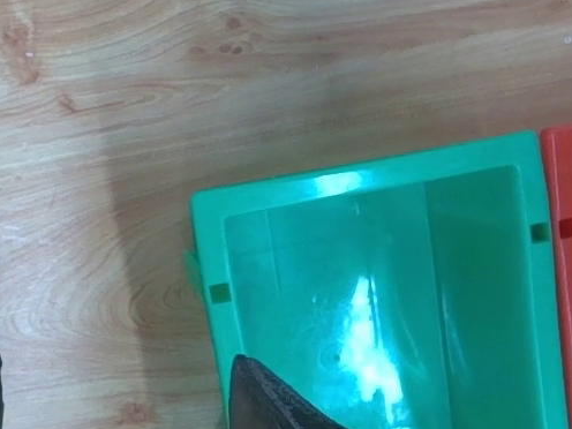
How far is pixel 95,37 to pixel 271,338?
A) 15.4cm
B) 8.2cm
A
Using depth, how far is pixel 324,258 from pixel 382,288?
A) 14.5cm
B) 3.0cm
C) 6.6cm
B
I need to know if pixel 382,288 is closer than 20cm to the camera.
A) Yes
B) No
B
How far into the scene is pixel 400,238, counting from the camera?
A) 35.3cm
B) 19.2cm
A
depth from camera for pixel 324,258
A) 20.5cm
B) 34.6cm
B
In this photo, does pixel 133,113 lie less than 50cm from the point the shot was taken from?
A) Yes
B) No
A
